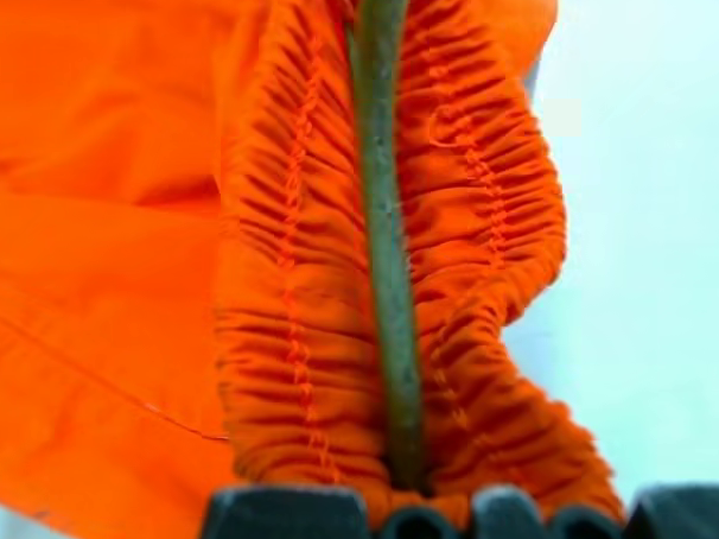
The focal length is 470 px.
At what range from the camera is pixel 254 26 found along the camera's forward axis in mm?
142

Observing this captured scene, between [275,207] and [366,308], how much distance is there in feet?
0.108

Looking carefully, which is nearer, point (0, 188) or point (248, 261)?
point (248, 261)

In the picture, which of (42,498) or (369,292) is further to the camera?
(42,498)

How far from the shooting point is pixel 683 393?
19.2 centimetres

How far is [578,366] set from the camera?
0.624 feet

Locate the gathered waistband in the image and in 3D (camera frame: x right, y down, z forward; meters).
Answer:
(282, 340), at (-0.017, 0.016, 0.105)

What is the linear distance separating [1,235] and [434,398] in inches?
6.45

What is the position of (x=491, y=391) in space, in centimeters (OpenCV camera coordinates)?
(2.8, 2.6, 9.9)

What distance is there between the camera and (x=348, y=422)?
0.104 meters

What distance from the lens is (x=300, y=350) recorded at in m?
0.104

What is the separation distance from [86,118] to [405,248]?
0.135 m

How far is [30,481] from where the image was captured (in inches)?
5.96

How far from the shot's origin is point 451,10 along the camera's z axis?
129 mm

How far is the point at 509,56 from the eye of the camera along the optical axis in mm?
143

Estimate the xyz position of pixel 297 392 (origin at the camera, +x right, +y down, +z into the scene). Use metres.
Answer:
(-0.014, 0.027, 0.104)

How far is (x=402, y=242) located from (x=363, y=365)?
0.100 ft

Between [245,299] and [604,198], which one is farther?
[604,198]

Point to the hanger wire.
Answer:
(383,222)
